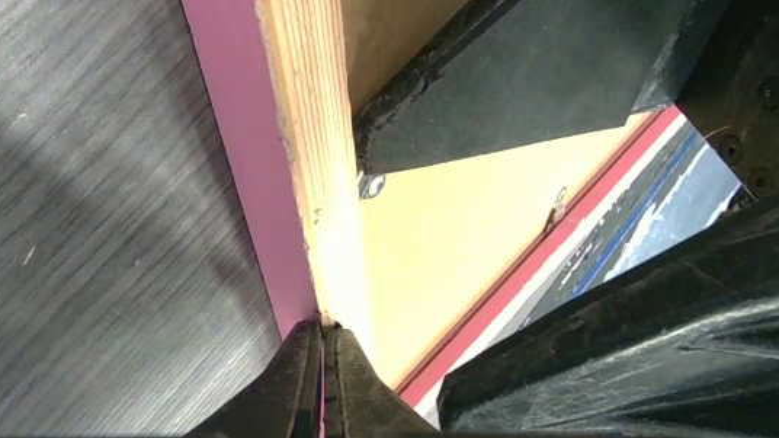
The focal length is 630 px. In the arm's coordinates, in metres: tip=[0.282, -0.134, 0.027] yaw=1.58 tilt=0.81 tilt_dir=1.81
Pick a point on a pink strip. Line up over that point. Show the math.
Pink strip: at (214, 22)
Spot straight below the gripper: (269, 298)
Offset right in the image ≈ -0.015 m
Offset up in the image ≈ 0.075 m
Image right, in the arm's axes = (cos(yaw), sin(yaw)) = (cos(1.58), sin(1.58)) = (-0.009, 1.000)
Image up, in the arm's axes = (-sin(yaw), cos(yaw)) = (-1.000, -0.009)
Move = offset right · image right + offset up · image up = -0.015 · (-0.009, 1.000) + 0.075 · (-1.000, -0.009) = (-0.075, -0.016) m
New position = tip + move = (0.282, -0.134) + (-0.075, -0.016) = (0.207, -0.150) m
Length of the move = √((-0.075)² + (-0.016)²) = 0.077 m
Lined up before moving (within 0.02 m)? 0.077 ≥ 0.02, so no
